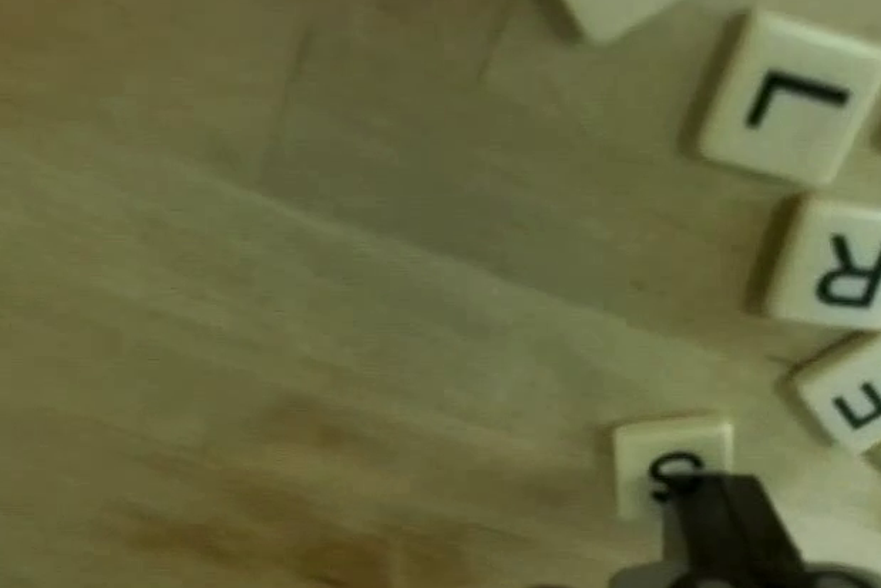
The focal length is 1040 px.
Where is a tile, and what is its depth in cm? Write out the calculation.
Position in the image: (806, 74)
Endpoints: (771, 174), (820, 27)
Span in pixels = √((820 − 771)² + (174 − 27)²) = 155 px
Actual span ≈ 1.8 cm
Depth = focal length × actual span / span in pixels = 1040 × 1.8 / 155 = 12.1 cm
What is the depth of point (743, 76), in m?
0.126
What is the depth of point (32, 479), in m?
0.164
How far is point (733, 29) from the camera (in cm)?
12.6
